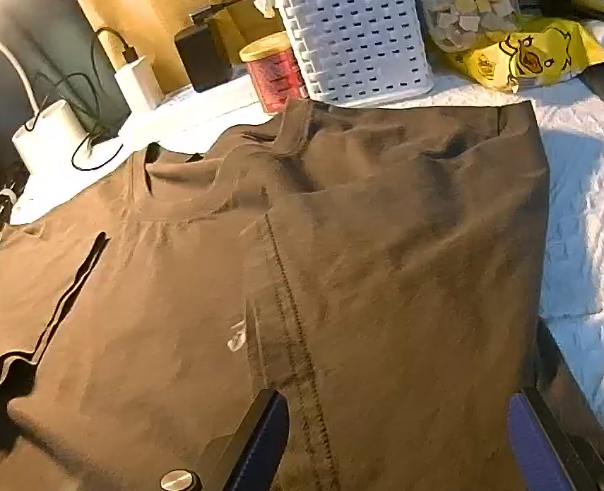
Check: the white basket at (358, 32) nearer than 19 cm to camera?
Answer:
No
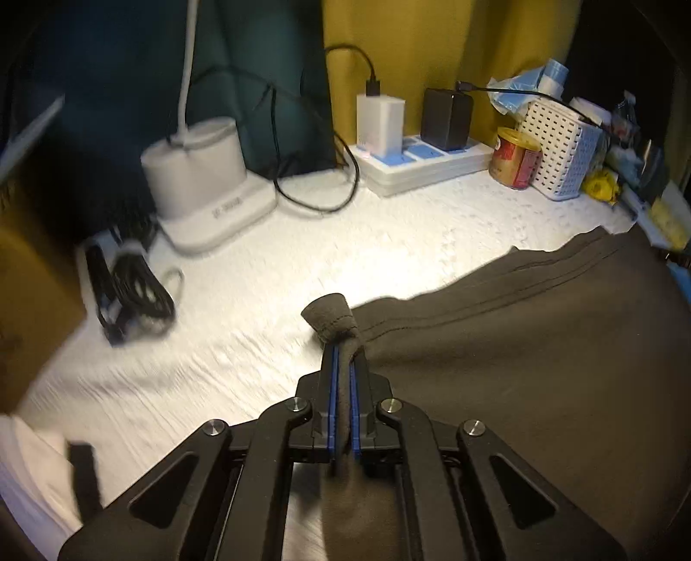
Check: the red can at (516, 158) nearer than 9 cm to camera?
Answer:
No
